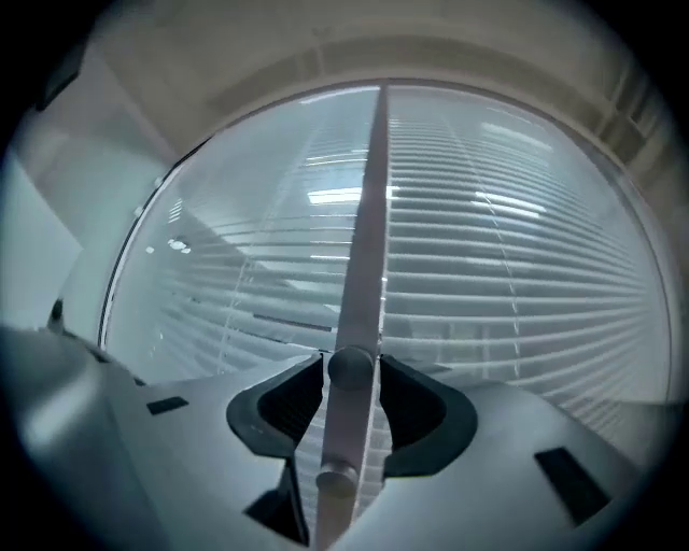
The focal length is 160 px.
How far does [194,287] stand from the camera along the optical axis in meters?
0.21

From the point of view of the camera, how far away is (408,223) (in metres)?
0.17

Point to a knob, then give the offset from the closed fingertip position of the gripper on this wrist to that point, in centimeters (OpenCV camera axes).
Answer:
(350, 365), offset (1.0, 1.3, 0.1)

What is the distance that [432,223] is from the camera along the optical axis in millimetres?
166

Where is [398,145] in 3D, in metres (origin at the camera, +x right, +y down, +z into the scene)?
(0.090, -0.218, 0.228)

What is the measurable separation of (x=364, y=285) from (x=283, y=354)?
10.8cm

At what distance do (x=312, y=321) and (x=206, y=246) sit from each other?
25.8 centimetres

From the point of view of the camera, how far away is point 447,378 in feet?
0.36

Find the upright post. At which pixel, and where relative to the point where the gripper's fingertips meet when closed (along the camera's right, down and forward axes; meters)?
(368, 206), offset (0.032, -0.127, 0.063)

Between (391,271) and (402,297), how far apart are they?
0.088 feet

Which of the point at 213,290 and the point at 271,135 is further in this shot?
the point at 271,135

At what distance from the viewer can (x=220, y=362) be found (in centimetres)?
15.7

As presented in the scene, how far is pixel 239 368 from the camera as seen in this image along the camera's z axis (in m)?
0.15

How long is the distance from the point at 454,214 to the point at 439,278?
0.282 feet

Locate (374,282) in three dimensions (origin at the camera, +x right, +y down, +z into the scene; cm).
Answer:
(2.4, 0.7, 13.4)

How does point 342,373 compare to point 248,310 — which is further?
point 248,310

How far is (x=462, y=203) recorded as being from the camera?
0.17m

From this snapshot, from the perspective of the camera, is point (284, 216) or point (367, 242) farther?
point (284, 216)

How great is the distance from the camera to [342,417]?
100 mm
